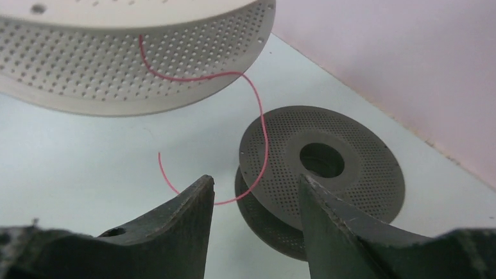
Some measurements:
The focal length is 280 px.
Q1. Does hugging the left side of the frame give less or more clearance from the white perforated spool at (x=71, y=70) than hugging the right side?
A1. Less.

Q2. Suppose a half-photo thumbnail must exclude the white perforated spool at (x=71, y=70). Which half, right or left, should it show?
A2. Right.

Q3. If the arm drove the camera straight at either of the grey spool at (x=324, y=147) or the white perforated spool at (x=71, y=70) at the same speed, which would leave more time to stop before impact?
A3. The grey spool.

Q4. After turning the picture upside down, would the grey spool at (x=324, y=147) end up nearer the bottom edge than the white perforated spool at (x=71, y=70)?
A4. No.

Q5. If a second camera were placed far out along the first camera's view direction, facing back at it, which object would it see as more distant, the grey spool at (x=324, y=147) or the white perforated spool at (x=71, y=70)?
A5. The white perforated spool.

